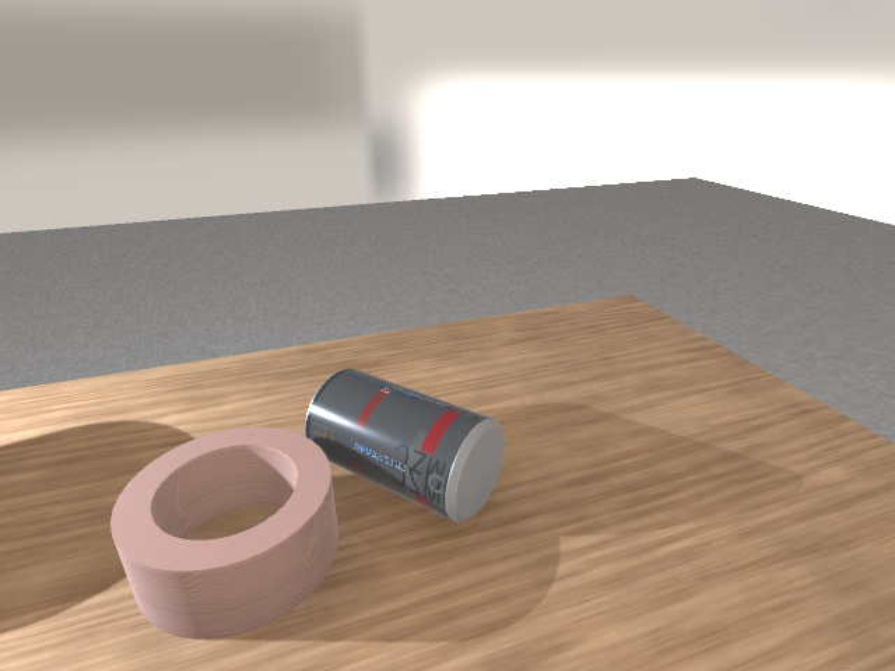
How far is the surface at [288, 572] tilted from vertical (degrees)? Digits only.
0
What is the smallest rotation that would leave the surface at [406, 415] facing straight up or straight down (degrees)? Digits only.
21
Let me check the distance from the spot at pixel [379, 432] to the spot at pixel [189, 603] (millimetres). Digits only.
130
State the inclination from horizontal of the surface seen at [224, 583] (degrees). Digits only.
90
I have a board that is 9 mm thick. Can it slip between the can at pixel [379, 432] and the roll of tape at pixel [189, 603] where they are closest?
yes
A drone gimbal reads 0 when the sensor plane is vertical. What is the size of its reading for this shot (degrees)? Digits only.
26
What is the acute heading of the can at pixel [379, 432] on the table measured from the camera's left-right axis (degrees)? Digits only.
34
